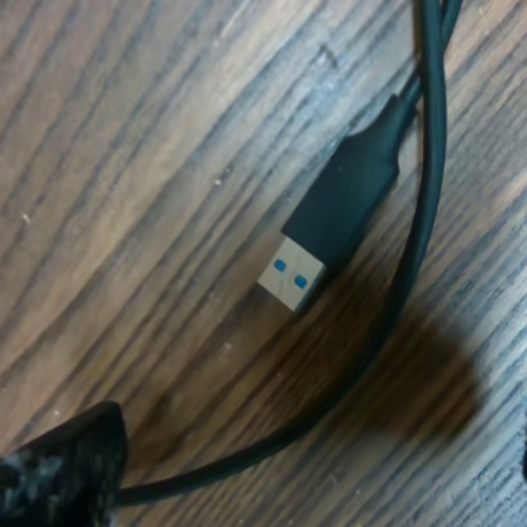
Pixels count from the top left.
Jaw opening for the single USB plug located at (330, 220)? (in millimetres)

About 15 mm across.

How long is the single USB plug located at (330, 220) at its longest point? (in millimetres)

Somewhere around 52 mm.

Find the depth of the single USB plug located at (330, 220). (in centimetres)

Approximately 10.7 cm.

